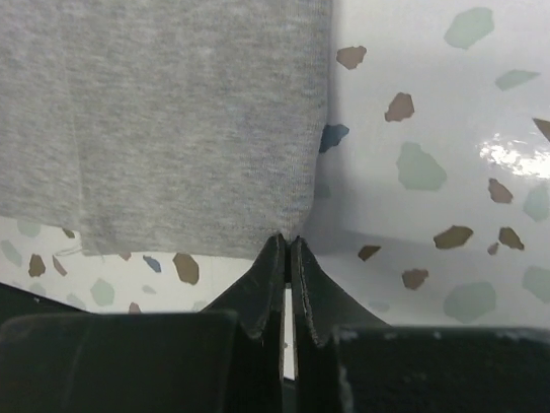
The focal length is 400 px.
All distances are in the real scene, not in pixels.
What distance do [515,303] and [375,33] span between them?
0.110 metres

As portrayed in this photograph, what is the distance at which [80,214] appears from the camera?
7.92 inches

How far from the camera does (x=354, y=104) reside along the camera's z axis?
0.140m

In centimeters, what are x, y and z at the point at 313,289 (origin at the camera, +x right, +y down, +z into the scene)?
(0.9, 1.9, 9.4)

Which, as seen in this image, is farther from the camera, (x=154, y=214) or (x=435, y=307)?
(x=154, y=214)

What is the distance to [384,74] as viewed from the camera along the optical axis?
13.2 centimetres

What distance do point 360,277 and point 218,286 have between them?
0.071m

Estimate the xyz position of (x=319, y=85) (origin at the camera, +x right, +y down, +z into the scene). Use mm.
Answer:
(16, -43, 140)

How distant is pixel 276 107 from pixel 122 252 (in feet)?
0.365

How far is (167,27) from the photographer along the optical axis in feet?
0.495

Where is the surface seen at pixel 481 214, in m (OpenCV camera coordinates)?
(0.073, 0.003, 0.136)

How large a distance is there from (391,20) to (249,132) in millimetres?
63

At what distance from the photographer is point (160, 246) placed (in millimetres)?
192

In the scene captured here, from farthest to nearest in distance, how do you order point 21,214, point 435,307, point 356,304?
point 21,214 → point 435,307 → point 356,304

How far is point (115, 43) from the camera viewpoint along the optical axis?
162 mm

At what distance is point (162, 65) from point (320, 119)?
0.066 meters

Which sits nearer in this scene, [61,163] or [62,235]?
[61,163]

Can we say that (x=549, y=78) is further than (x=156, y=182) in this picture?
No

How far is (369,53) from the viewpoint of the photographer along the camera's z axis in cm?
13.2

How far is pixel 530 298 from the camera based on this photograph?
0.140 m

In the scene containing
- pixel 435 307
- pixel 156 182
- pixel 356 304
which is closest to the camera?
pixel 356 304

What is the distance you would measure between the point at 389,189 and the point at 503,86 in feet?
0.164

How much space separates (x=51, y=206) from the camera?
212 millimetres
